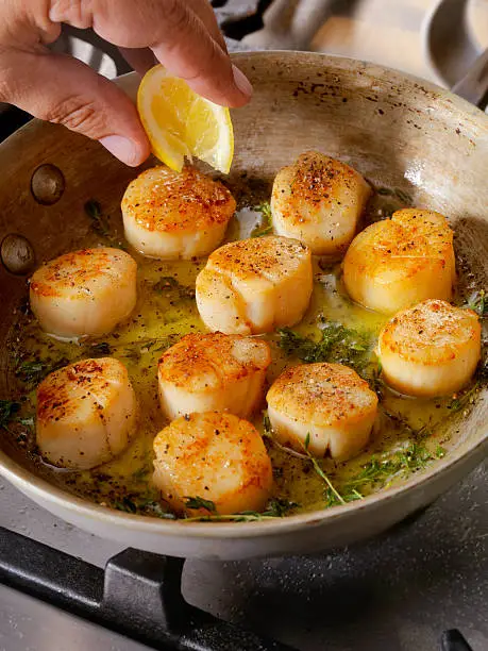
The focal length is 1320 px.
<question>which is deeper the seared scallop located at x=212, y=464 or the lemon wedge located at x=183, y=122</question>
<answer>It would be the lemon wedge.</answer>
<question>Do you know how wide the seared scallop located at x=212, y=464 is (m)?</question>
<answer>Best guess: 0.041 meters.</answer>
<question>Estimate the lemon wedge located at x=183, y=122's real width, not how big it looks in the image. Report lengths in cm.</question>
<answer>About 3.1 centimeters, judging by the image.</answer>
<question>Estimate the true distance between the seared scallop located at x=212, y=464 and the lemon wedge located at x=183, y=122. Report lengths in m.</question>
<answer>I get 0.162 meters.</answer>
